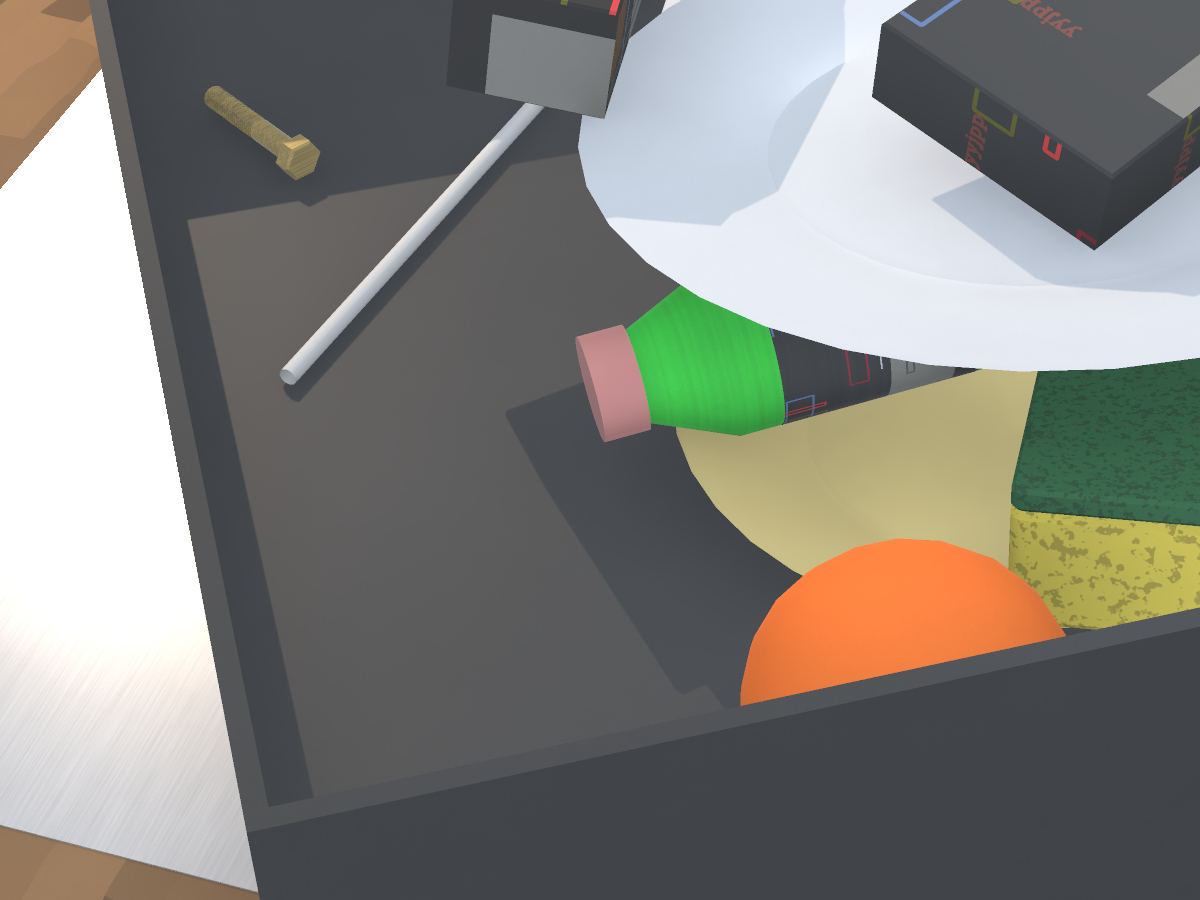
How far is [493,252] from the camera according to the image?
749 mm

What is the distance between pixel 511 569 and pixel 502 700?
1.86 inches

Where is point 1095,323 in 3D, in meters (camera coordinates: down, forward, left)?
(-0.031, 0.578, -0.121)

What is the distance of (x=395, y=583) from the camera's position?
64.3cm

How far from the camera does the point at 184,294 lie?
737 millimetres

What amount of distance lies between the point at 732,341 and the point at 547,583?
8.3cm

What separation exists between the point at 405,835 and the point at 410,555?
27.1cm

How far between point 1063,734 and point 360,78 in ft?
1.57

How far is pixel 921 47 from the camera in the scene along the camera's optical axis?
62.4 centimetres

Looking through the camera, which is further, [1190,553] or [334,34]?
[334,34]

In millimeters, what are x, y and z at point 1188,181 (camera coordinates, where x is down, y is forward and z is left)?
(-73, 640, -159)

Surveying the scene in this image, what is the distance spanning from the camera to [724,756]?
0.39 m

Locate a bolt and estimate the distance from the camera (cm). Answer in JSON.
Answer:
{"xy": [265, 133], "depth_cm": 78.3}

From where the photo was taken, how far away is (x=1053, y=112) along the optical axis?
60.9cm

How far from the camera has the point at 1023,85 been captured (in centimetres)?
61.5

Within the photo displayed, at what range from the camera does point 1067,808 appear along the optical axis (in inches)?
16.73

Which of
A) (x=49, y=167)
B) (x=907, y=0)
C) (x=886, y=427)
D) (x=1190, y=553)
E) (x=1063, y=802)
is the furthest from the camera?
(x=49, y=167)

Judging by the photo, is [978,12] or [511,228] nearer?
[978,12]
